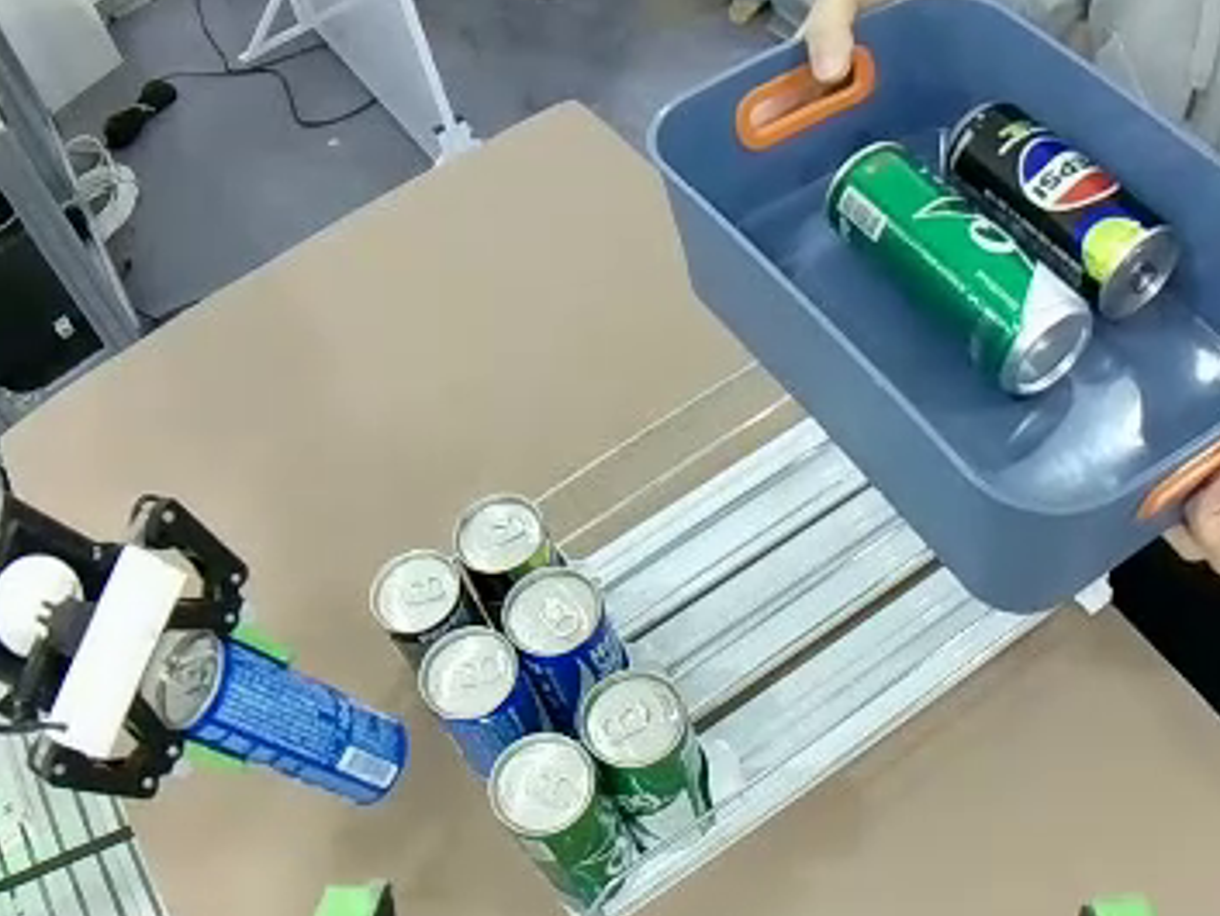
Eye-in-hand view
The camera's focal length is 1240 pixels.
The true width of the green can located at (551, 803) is 47 mm.
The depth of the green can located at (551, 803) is 578 mm.
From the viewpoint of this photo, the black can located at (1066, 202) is 533 mm away.
